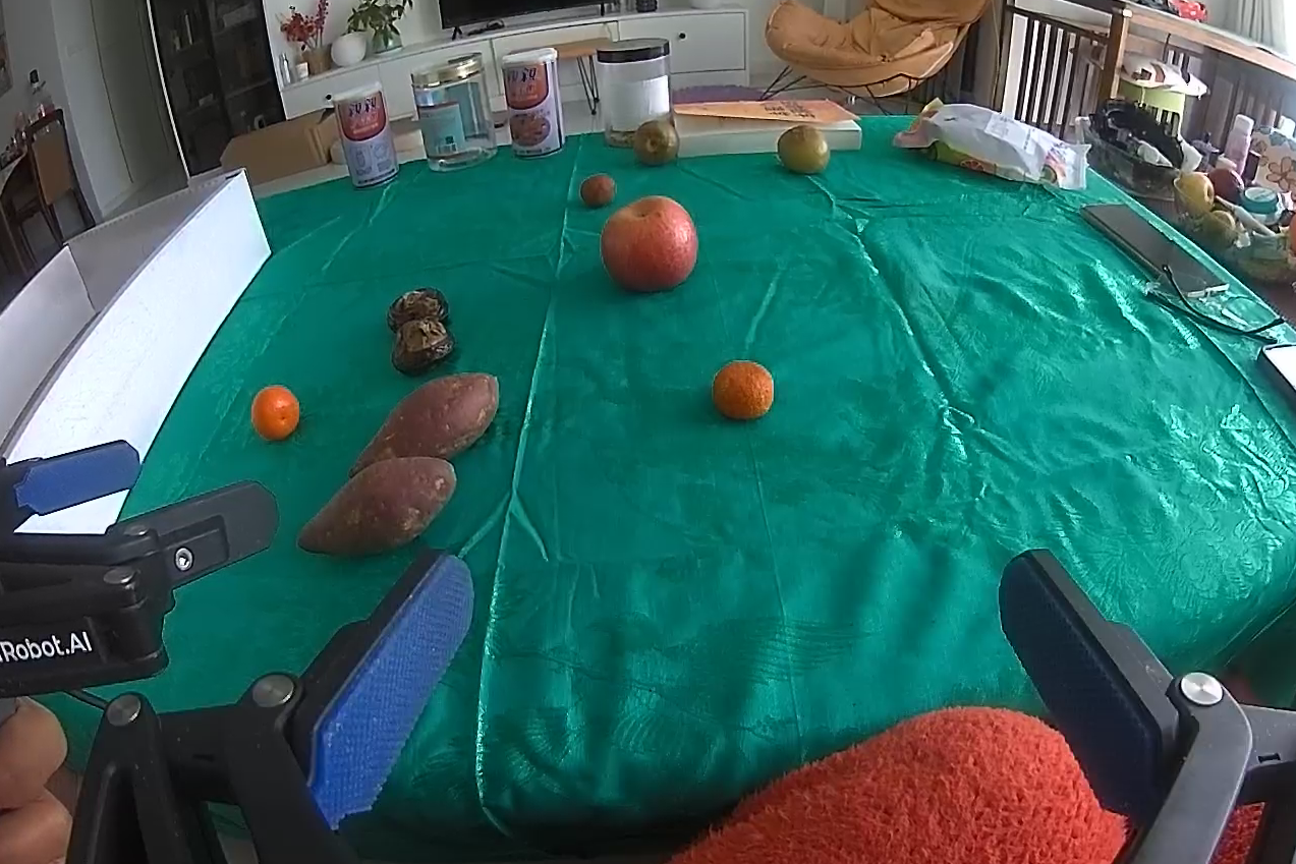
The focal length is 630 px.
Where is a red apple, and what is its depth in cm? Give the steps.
Pixel: (646, 244)
Endpoints: (601, 243), (696, 243)
Span in the image = 696 - 601 = 95 px
True span ~ 6.5 cm
Distance from the camera = focal length * true span / span in the image = 630 * 6.5 / 95 = 43.1 cm
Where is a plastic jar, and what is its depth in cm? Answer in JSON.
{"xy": [634, 70], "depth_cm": 63.1}
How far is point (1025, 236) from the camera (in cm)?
50.5
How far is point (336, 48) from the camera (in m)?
2.321
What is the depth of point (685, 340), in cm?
39.0
